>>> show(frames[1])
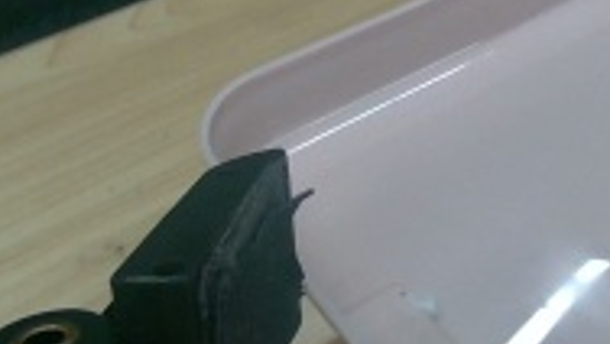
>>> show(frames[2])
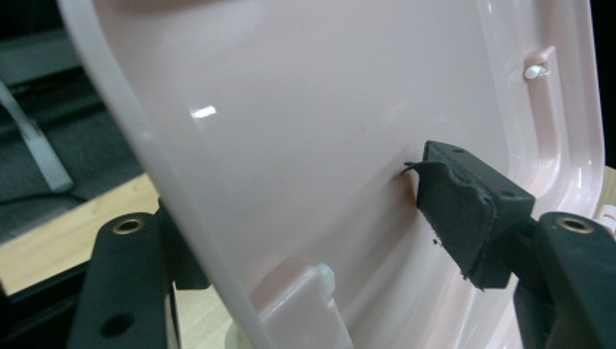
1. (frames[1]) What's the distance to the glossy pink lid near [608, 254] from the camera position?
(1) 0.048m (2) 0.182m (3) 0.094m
(2) 0.182m
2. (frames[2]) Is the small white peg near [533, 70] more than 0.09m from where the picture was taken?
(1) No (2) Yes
(2) Yes
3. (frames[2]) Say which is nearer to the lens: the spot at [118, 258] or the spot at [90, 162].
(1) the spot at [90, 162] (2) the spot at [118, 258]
(2) the spot at [118, 258]
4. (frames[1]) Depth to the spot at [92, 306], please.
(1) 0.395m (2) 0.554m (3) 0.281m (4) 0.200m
(3) 0.281m
